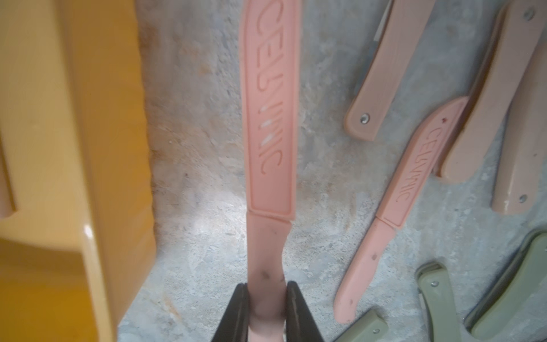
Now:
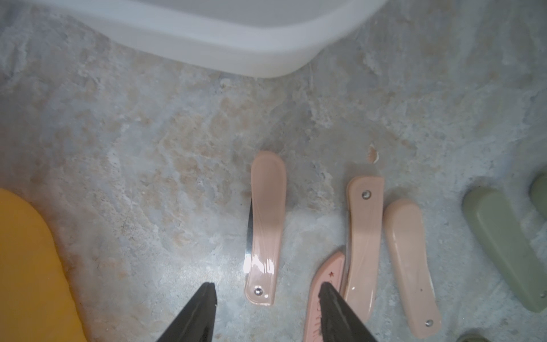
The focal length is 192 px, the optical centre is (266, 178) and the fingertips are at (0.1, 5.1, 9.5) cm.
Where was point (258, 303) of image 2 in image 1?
[358, 136]
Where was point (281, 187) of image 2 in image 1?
out of view
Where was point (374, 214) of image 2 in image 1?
[528, 43]
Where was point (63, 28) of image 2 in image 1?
out of view
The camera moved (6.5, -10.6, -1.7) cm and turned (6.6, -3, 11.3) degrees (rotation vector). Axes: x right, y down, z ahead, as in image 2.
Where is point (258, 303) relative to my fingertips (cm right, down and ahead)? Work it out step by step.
In image 1: (358, 136)
Lens distortion: small
With the camera's turn undone = (358, 136) rotated by (-6.6, 3, -11.3) degrees = (360, 140)
Disparity in y = 140 - 303 = -163 px
Pixels from centre = 140 - 178 = -38 px
Depth = (focal length × move down - pixels from centre × move ahead) / disparity = (192 × (-10.6) - (-38) × (-1.7)) / (-163) = (-2035.2 - 64.6) / (-163) = -2099.8 / (-163) = 12.9 cm
Right of the camera ≈ -0.5 cm
Down from the camera ≈ 7.8 cm
From the fingertips = (right, down, depth) - fingertips = (-0.5, 7.8, 12.9) - (0.1, 5.1, 9.5) = (-0.6, 2.7, 3.4) cm
Between the fingers? no
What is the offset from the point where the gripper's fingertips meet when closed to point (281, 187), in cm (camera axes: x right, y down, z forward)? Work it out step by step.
In image 1: out of view, so can't triangulate
Depth ≈ 12.4 cm
Right of the camera = (x - centre x) × depth / focal length = (281 - 266) × 12.4 / 192 = 1.0 cm
Down from the camera = (y - centre y) × depth / focal length = (187 - 178) × 12.4 / 192 = 0.6 cm
From the fingertips = (right, down, depth) - fingertips = (1.0, 0.6, 12.4) - (0.1, 5.1, 9.5) = (0.9, -4.5, 2.9) cm
Between the fingers? no
